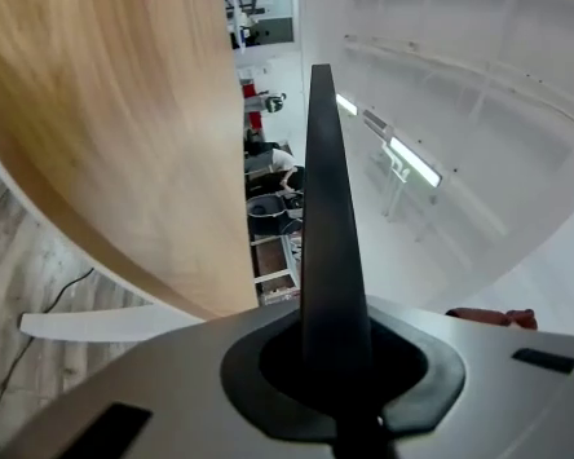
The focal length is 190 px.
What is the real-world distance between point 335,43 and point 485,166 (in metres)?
5.590

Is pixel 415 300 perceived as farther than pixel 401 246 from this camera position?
No

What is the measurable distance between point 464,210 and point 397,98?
2632 mm

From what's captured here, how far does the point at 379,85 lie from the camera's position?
339.7 centimetres

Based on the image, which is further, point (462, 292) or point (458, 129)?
point (458, 129)

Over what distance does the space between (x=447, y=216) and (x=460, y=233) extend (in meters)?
0.369

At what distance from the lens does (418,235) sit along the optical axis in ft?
10.974

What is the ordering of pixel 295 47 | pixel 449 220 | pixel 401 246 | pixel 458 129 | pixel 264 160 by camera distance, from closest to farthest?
pixel 458 129 → pixel 449 220 → pixel 401 246 → pixel 264 160 → pixel 295 47

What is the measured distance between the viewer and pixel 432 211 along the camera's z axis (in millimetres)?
2886

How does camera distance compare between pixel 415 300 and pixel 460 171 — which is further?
pixel 415 300

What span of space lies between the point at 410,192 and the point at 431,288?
1.951m

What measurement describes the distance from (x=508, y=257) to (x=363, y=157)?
454.8 cm

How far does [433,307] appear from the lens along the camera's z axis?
1.921 metres

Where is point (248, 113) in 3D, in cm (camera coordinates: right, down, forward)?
(-112.6, -300.5, 469.8)

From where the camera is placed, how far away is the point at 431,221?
9.756 ft

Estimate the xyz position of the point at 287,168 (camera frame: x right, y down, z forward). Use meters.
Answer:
(-0.015, -1.266, 4.005)

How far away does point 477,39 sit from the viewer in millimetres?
1010

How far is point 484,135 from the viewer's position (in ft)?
5.097

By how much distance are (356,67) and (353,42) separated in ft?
2.585

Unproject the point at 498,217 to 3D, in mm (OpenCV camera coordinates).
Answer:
(2836, -47, 1707)

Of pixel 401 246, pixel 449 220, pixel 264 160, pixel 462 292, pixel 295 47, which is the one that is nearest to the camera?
pixel 462 292

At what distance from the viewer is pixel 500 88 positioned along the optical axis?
1.050 metres

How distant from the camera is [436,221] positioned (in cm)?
287.2
